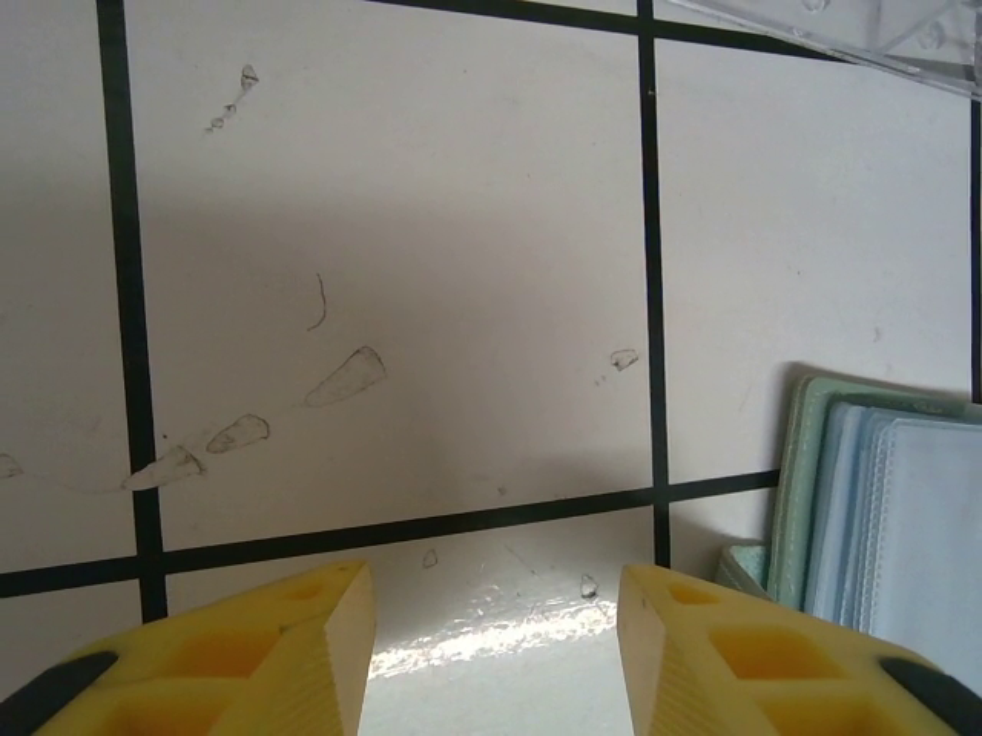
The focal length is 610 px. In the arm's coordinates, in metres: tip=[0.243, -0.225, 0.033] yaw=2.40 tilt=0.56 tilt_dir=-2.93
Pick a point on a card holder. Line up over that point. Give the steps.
Card holder: at (906, 522)
Where the gripper would land: (451, 546)
Error right in the image: about 0.106 m
Error up in the image: about -0.002 m
Image right, in the arm's axes = (cos(yaw), sin(yaw)) = (cos(2.40), sin(2.40)) = (-0.737, 0.675)
Image up, in the arm's axes = (-sin(yaw), cos(yaw)) = (-0.675, -0.737)
Move = error right * image right + error up * image up = 0.106 * (-0.737, 0.675) + (-0.002) * (-0.675, -0.737) = (-0.077, 0.073) m
Goal = tip + move = (0.243, -0.225) + (-0.077, 0.073) = (0.166, -0.152) m
Length of the move = sqrt((-0.077)^2 + 0.073^2) = 0.106 m
Lined up before moving (within 0.02 m)? 0.106 >= 0.02, so no
